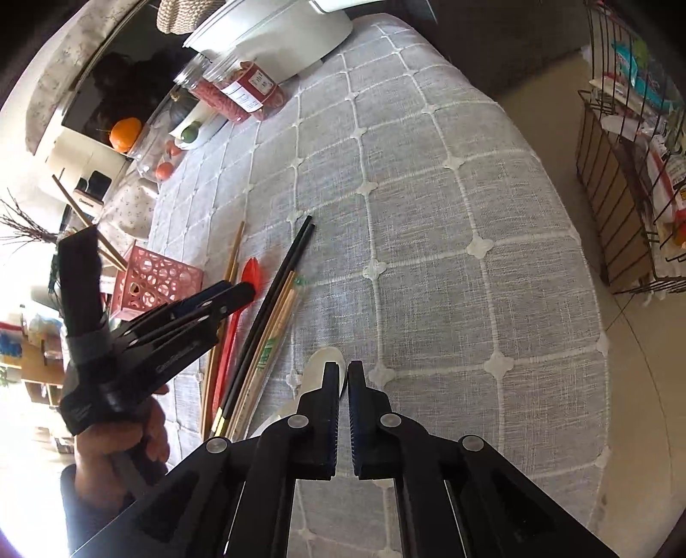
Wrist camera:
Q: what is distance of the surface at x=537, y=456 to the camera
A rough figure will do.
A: About 99 millimetres from the camera.
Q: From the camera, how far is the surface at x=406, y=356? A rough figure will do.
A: 154 millimetres.
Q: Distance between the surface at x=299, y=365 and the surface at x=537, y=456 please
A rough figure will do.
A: Just about 174 millimetres.
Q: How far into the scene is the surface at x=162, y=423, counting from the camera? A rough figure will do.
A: The camera is 145 millimetres from the surface at x=162, y=423.
